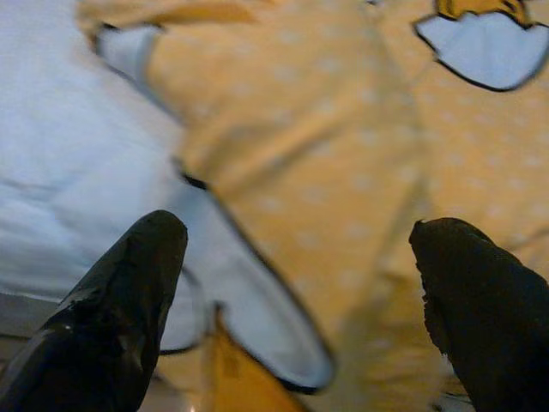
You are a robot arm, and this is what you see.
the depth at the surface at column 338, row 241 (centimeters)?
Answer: About 21.6cm from the camera.
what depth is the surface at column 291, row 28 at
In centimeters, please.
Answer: 27.5cm.
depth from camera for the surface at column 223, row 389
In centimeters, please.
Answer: The depth is 26.0cm.
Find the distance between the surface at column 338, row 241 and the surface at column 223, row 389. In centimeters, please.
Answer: Estimated: 14.6cm.
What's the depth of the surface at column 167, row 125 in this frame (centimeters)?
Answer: I'd estimate 32.0cm.
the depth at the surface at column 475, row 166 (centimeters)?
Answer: Around 27.9cm.
